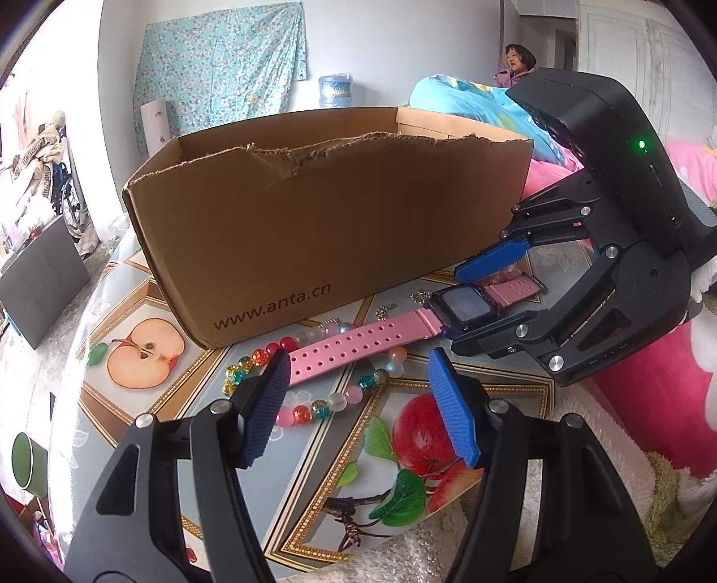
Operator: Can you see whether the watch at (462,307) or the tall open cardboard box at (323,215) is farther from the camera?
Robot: The watch.
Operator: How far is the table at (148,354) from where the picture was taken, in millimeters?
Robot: Approx. 146mm.
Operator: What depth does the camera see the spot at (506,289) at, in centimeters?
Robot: Approx. 19cm.
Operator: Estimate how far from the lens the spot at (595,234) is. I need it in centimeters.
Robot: Approx. 10cm.
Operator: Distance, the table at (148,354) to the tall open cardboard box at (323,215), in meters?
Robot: Approx. 0.15m.
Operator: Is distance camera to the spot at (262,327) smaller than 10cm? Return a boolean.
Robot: False
